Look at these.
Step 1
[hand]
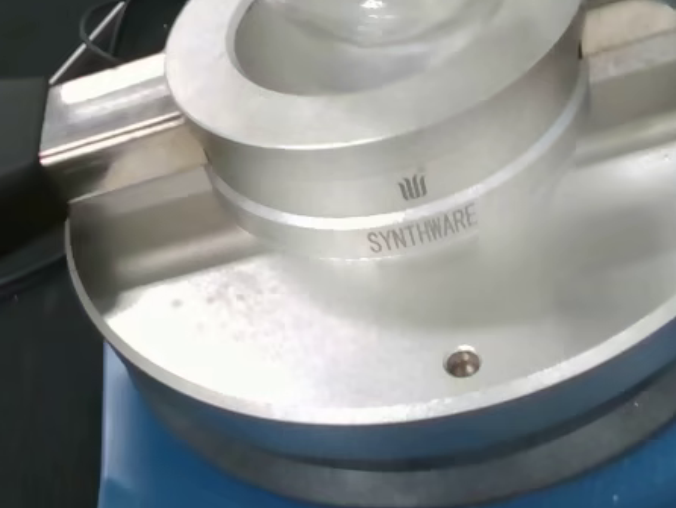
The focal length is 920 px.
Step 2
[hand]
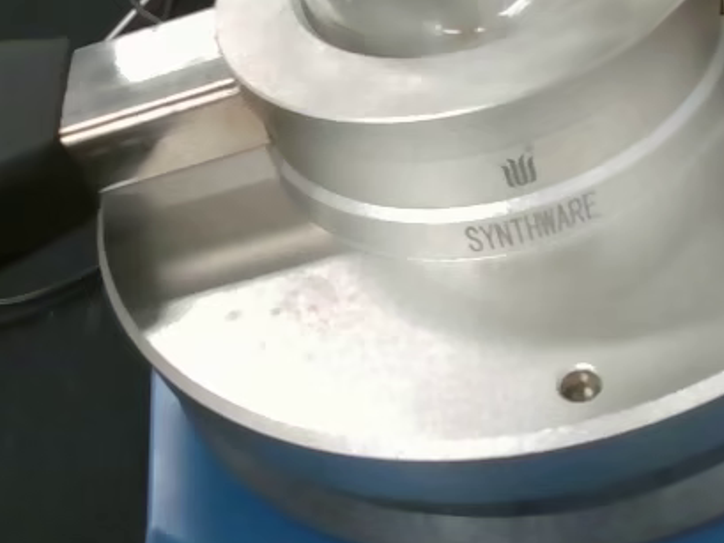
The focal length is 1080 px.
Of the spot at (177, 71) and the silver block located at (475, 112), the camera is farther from the spot at (177, 71).
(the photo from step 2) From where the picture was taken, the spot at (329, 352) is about 6.0 inches away.
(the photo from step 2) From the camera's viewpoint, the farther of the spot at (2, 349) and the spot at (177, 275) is the spot at (2, 349).
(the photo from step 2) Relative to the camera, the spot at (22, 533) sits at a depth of 10.4 inches.
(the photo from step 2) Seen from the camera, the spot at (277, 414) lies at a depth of 5.8 inches.
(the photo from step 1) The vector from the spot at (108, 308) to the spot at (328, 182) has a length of 2.0 inches.
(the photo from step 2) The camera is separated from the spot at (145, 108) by 6.6 inches.
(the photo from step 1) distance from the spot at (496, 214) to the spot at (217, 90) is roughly 2.1 inches
